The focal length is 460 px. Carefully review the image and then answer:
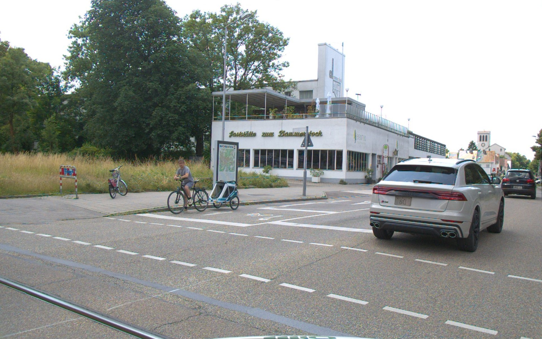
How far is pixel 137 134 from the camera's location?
43.7m

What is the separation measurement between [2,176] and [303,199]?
1281 centimetres

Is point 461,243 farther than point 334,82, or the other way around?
point 334,82

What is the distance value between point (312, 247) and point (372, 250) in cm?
110

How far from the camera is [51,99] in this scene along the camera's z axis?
59.7 meters

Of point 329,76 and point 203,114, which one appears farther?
point 329,76

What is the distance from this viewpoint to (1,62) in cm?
5309

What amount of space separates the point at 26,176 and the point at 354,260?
16.2m

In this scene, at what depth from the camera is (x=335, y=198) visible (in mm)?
23657

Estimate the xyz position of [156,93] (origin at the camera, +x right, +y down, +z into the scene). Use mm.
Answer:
(-11032, -6486, 42135)

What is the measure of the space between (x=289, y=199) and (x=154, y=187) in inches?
247

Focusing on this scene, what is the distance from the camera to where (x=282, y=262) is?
712cm

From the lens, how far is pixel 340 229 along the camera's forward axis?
35.7 feet

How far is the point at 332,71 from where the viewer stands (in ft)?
215

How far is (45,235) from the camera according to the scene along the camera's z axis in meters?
9.50

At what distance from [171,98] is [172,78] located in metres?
9.26

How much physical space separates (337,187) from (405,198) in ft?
80.3

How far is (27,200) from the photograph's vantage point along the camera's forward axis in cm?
1595

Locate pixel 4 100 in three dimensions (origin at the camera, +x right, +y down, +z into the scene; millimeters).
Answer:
(-31317, -7303, 52772)

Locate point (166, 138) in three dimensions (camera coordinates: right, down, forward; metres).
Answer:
(-10.05, -2.52, 42.23)

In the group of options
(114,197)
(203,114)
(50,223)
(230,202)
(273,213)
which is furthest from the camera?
(203,114)

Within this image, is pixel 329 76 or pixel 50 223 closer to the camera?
pixel 50 223

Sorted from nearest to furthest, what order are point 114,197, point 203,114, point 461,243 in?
point 461,243
point 114,197
point 203,114
